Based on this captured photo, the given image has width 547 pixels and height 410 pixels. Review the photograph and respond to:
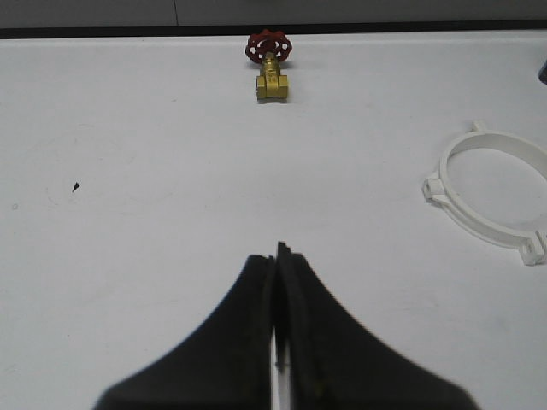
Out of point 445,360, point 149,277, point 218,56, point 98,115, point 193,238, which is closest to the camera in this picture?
point 445,360

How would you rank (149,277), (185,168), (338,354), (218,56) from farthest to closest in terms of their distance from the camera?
(218,56) → (185,168) → (149,277) → (338,354)

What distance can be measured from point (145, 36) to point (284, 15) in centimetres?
17.5

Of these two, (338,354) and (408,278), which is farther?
(408,278)

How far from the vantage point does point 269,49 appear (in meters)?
0.473

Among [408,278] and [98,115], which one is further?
[98,115]

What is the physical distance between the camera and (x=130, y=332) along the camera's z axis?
1.009 feet

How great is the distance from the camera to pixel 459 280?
1.115 ft

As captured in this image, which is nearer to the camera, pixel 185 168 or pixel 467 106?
pixel 185 168

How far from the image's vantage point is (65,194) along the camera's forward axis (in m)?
0.378

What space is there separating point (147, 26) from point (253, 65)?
150mm

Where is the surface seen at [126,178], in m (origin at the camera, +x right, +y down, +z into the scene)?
(-0.137, -0.007, 0.390)

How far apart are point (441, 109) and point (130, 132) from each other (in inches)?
13.02

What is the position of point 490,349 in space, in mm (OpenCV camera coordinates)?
(157, 119, 308)

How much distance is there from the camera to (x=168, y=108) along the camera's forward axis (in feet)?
1.472

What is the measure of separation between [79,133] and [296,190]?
0.225 metres

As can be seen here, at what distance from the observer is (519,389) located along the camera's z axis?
0.957 feet

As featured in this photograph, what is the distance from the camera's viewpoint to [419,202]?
38.5cm

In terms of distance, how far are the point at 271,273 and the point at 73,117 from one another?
39.6 centimetres

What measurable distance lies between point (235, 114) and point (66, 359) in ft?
0.882

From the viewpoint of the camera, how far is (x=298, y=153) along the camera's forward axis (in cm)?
41.6

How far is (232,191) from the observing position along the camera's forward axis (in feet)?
1.265

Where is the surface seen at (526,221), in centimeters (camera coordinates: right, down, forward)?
(22.5, 3.2, 37.6)
